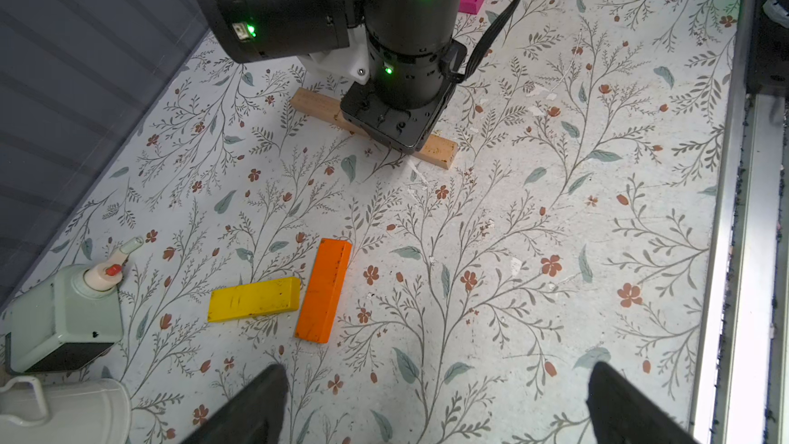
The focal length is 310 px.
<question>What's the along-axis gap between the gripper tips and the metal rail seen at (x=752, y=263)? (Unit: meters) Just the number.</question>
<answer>0.133</answer>
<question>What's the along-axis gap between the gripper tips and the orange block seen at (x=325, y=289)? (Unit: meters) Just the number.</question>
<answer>0.161</answer>
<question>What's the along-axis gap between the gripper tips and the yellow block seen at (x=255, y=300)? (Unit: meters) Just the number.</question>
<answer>0.163</answer>
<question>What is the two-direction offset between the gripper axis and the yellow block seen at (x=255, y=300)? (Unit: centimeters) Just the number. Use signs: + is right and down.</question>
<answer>-17.5, 12.4</answer>
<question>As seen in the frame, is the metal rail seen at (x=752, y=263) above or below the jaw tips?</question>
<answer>above</answer>
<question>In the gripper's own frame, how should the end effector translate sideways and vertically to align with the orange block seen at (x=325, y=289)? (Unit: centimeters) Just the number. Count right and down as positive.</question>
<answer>-10.3, 10.9</answer>
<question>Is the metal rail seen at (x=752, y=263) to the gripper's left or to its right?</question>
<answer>right</answer>
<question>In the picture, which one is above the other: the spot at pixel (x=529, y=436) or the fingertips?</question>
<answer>the fingertips</answer>
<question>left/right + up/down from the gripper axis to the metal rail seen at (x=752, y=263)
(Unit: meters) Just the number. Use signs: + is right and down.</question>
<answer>0.251, 0.060</answer>
